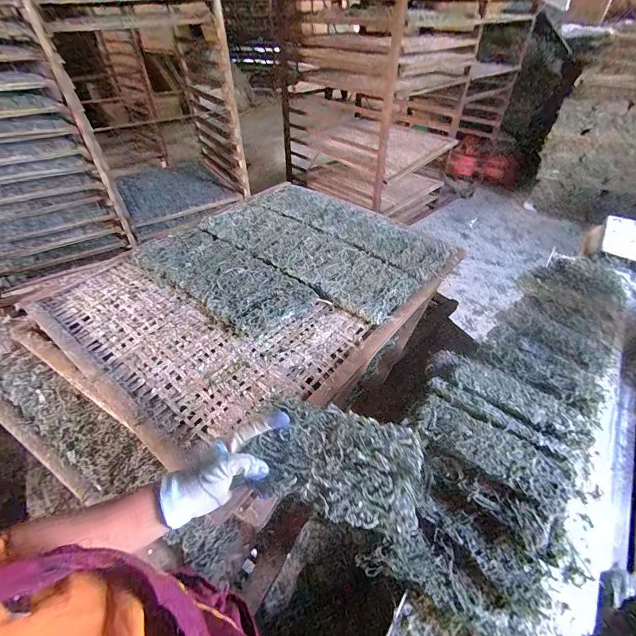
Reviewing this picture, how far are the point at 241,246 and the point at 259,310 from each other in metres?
0.319

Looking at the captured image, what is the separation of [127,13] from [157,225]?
1166mm

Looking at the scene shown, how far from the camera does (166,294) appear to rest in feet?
2.796

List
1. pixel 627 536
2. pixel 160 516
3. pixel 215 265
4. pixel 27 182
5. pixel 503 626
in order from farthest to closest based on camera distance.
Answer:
pixel 27 182
pixel 215 265
pixel 627 536
pixel 503 626
pixel 160 516

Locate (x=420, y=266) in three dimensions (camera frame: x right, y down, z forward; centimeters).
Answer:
(29.3, -14.6, 95.1)

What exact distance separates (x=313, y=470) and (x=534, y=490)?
0.313m

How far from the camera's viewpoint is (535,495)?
0.458 meters

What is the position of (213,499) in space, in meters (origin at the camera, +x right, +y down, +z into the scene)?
(-0.125, 0.216, 0.397)

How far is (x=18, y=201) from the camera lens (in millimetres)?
1932

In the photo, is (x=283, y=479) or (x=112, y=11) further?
(x=112, y=11)

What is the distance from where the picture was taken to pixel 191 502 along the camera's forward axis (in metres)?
0.385

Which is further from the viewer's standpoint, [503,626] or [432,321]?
[432,321]

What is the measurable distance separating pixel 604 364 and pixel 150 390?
96.1 centimetres

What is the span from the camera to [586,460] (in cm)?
60.5

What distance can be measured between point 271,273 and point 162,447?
0.496 m

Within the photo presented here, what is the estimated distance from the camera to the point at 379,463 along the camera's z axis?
41.8cm

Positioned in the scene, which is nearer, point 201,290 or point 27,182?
point 201,290

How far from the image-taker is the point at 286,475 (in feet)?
1.324

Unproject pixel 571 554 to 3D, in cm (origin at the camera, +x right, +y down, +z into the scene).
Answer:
(37.9, 35.3, 49.8)

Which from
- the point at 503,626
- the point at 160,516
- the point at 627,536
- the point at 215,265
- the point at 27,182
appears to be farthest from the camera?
the point at 27,182

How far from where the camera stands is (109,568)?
0.252m

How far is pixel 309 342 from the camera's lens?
0.741 m

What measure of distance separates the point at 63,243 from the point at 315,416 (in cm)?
243.0
